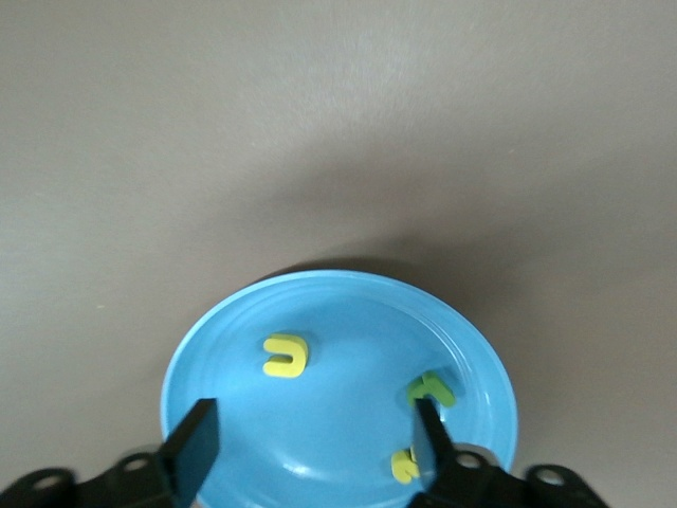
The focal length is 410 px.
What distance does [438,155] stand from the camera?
0.669 ft

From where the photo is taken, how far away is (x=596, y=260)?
0.216 meters

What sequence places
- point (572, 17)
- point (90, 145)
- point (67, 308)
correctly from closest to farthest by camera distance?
point (572, 17) → point (90, 145) → point (67, 308)

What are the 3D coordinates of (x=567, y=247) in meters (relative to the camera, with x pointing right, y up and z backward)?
(0.119, 0.006, -0.214)

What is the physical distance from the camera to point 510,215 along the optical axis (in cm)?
21.1

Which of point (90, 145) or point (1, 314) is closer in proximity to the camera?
point (90, 145)

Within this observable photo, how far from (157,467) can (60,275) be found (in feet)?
0.573

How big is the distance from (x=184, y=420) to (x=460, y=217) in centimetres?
15.7

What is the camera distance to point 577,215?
0.686ft

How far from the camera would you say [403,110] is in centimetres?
19.9

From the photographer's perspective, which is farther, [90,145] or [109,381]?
[109,381]

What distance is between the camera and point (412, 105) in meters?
0.198

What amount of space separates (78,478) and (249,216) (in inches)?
8.84

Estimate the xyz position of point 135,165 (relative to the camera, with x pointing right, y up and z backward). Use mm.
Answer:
(-107, 49, -213)

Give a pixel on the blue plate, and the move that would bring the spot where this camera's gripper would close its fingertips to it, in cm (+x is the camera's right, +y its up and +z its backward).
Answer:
(234,361), offset (-5.2, 0.3, -7.3)

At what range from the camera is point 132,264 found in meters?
0.229

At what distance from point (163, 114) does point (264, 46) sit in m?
0.061

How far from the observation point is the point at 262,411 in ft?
0.812
